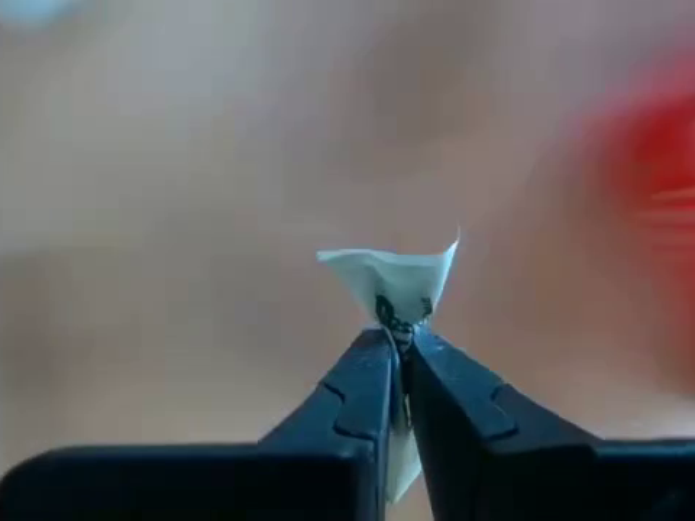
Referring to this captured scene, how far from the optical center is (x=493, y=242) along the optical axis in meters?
0.14

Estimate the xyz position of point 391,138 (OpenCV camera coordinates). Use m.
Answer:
(0.012, -0.033, 0.126)

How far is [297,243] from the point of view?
0.12m

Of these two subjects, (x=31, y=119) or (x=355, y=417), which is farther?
(x=31, y=119)

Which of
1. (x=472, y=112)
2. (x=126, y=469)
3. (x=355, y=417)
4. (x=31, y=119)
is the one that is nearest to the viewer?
(x=126, y=469)

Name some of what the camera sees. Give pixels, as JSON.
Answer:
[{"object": "packet", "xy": [391, 280]}]

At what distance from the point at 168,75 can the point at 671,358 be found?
0.581 feet

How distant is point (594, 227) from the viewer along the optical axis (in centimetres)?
14.2

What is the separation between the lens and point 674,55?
0.453ft

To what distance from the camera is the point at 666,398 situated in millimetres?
160

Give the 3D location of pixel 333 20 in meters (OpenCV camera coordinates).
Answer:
(-0.003, -0.060, 0.118)

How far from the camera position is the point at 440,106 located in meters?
0.13

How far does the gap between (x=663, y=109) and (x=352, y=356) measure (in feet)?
0.41

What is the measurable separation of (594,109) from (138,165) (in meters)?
0.13

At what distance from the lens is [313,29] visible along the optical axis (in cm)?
11.8

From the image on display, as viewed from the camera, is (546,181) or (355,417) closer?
(355,417)

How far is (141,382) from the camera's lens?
123 millimetres

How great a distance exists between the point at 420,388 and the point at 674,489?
0.174 feet
